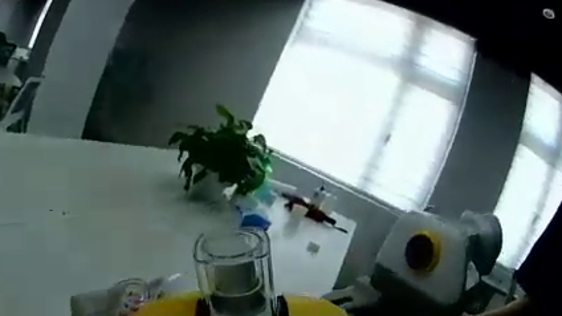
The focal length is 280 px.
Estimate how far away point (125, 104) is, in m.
3.468
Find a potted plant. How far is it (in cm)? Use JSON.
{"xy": [224, 154], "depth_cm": 104.9}
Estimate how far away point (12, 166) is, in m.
0.621
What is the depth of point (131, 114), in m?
3.403
